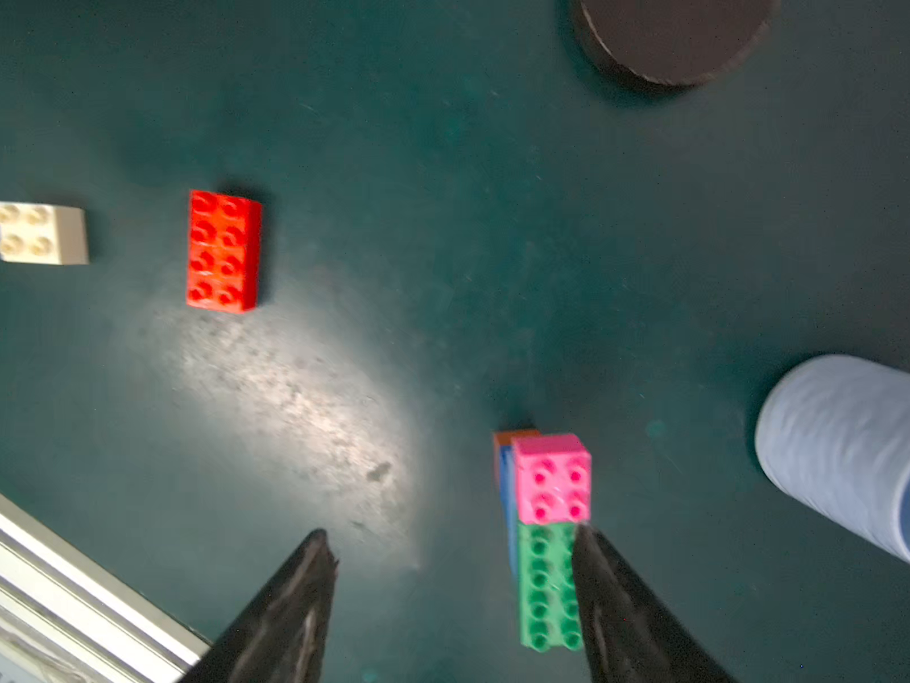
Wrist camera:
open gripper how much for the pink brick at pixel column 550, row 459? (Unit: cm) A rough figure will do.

roughly 3 cm

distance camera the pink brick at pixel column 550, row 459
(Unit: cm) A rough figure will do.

It's 18 cm away.

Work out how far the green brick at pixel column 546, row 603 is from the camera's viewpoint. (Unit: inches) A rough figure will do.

Somewhere near 7 in.

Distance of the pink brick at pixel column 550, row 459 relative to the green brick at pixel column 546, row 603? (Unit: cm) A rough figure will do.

My estimate is 7 cm.

